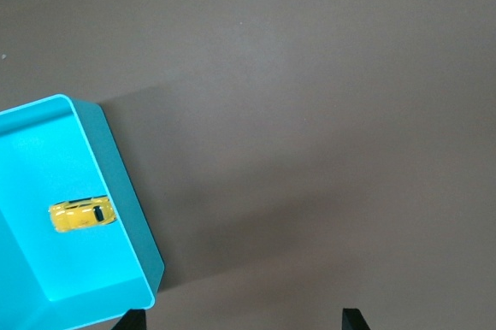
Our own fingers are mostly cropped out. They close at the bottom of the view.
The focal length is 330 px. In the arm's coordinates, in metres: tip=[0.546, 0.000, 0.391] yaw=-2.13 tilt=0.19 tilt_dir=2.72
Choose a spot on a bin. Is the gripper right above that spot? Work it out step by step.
Bin: pixel (122, 186)
Where the gripper would land: (252, 161)
Error right in the image ≈ -0.195 m
Error up in the image ≈ -0.022 m
Image right, in the arm's axes = (cos(yaw), sin(yaw)) = (cos(-2.13), sin(-2.13)) = (-0.531, -0.848)
Image up, in the arm's axes = (-sin(yaw), cos(yaw)) = (0.848, -0.531)
Move = error right × image right + error up × image up = -0.195 × (-0.531, -0.848) + (-0.022) × (0.848, -0.531) = (0.085, 0.177) m
New position = tip + move = (0.546, 0.000) + (0.085, 0.177) = (0.631, 0.177) m
Distance to move = √(0.085² + 0.177²) = 0.196 m
Lined up (within 0.02 m)? 0.196 ≥ 0.02, so no
